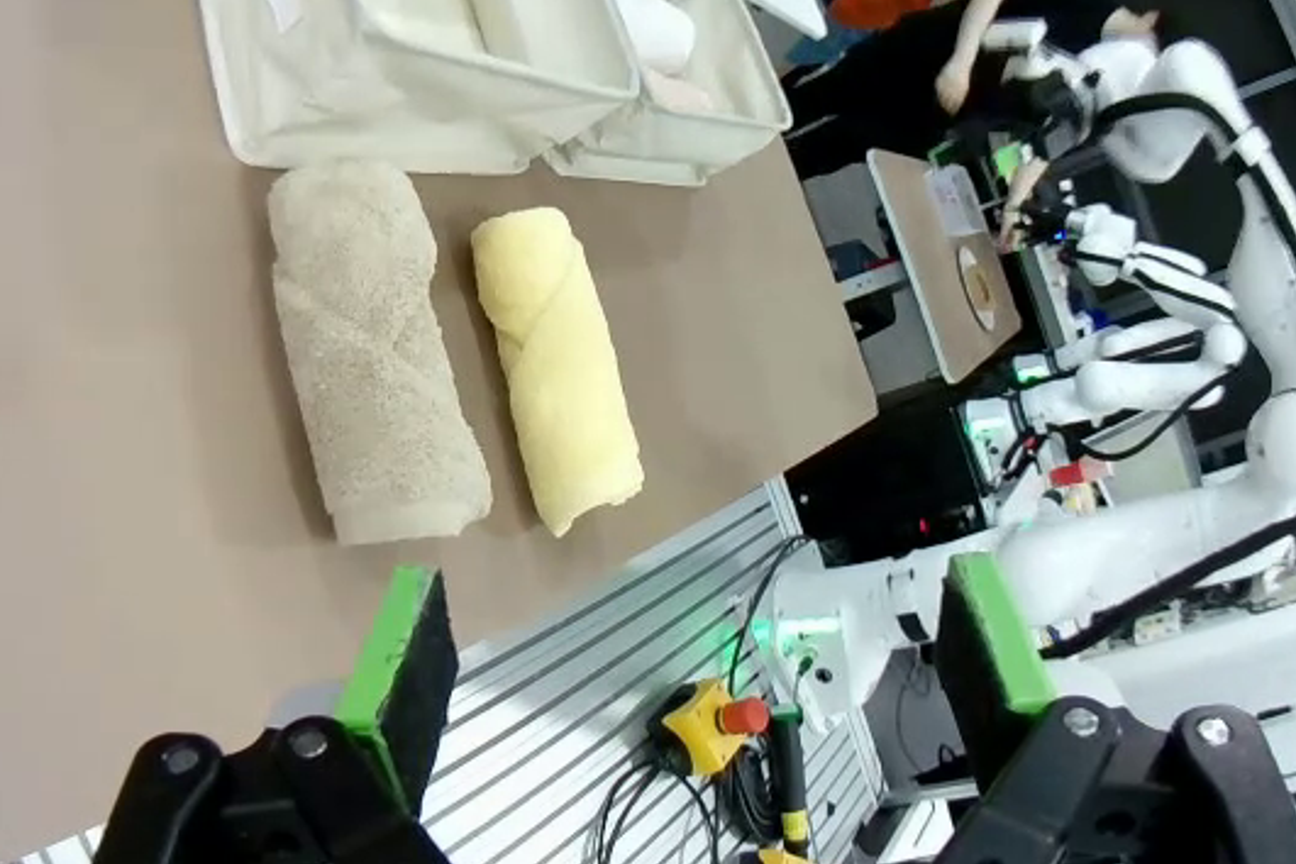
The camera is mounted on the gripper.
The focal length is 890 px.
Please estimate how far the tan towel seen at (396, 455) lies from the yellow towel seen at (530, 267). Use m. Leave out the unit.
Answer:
0.199
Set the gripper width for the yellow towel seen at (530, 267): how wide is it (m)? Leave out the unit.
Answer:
0.072
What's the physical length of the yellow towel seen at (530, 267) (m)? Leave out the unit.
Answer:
0.203
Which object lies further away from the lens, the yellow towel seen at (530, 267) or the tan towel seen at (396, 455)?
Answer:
yellow towel
